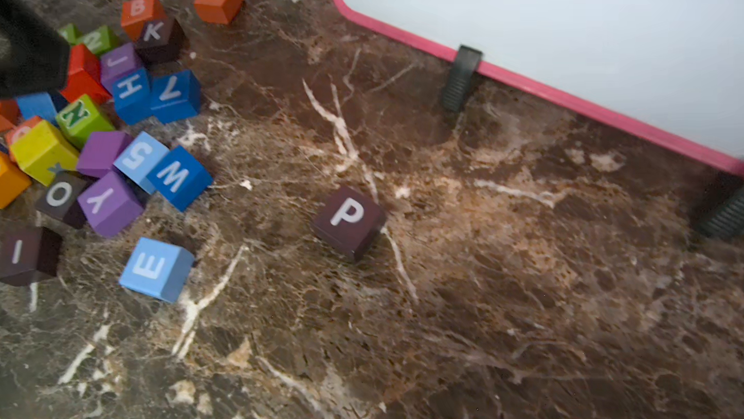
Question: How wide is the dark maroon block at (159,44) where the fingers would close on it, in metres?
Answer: About 0.040 metres, judging by the image.

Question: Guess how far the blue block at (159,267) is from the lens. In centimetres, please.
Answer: Roughly 20.0 centimetres from the viewpoint.

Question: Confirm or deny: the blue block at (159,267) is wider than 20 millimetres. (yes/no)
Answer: Yes.

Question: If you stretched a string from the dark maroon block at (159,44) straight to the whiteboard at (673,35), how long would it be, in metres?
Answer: They're about 0.319 metres apart.

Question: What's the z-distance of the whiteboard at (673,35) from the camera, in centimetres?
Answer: The camera is 14.9 centimetres from the whiteboard at (673,35).

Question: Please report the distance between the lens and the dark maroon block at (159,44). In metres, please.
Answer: Its depth is about 0.274 metres.

